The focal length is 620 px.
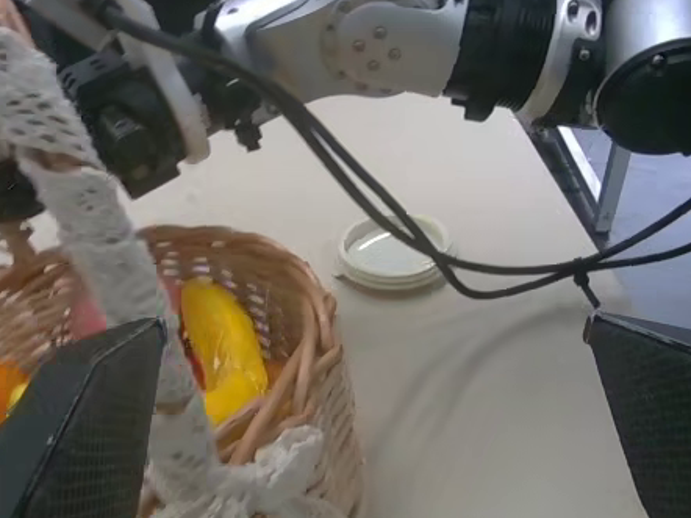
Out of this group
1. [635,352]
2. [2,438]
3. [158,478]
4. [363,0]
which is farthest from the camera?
[363,0]

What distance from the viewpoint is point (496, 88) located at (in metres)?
0.31

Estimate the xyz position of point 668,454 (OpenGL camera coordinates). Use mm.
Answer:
(42, -26, -82)

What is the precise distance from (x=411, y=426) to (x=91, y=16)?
0.801 ft

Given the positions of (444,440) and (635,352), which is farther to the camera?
(444,440)

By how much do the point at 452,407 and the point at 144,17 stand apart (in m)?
0.24

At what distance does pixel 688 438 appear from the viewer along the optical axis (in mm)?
77

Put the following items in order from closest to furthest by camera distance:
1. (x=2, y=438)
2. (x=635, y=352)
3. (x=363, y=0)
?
1. (x=2, y=438)
2. (x=635, y=352)
3. (x=363, y=0)

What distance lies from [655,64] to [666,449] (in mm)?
240

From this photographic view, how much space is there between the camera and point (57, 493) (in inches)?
2.32

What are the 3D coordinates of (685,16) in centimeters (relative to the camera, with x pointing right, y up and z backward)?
(14.5, 10.4, -27.6)

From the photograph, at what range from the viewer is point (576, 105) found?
30.8 centimetres

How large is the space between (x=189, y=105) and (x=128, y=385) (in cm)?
21.6

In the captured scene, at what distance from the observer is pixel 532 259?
43.7 cm

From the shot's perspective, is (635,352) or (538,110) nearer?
(635,352)

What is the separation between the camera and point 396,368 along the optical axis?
1.189 ft

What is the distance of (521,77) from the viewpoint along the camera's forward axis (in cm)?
30.1

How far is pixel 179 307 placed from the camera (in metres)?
0.32

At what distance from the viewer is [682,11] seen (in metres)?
0.28

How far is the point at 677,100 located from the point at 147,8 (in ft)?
0.76

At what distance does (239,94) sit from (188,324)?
0.12 meters

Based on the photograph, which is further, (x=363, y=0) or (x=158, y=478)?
(x=363, y=0)

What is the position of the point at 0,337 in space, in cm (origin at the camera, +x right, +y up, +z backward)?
(-17.4, -3.9, -29.8)
